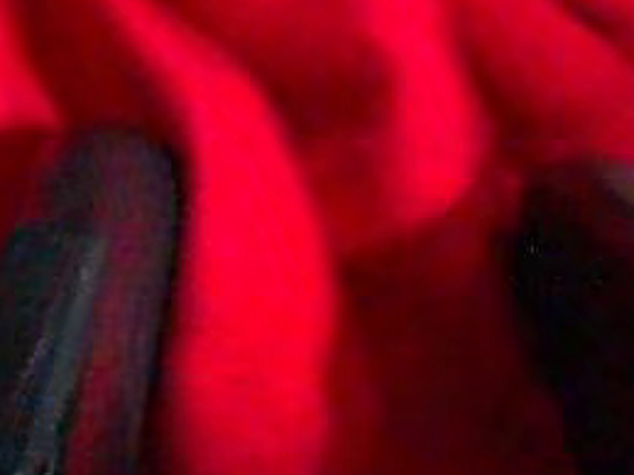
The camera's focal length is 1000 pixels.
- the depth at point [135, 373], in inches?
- I'd say 3 in.
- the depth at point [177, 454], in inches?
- I'd say 3 in.
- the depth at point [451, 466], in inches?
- I'd say 4 in.
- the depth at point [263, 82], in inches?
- I'd say 4 in.
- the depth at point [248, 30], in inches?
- I'd say 4 in.
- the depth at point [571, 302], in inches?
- I'd say 4 in.
